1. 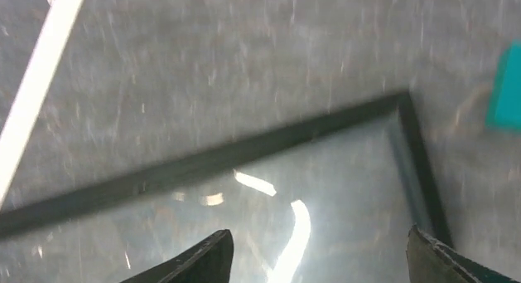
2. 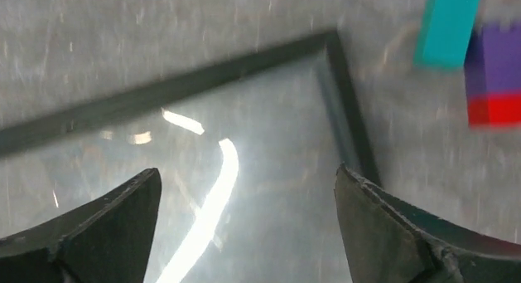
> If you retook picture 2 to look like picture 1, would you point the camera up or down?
up
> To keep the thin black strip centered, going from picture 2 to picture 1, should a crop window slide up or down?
down
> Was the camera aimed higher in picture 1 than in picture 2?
yes
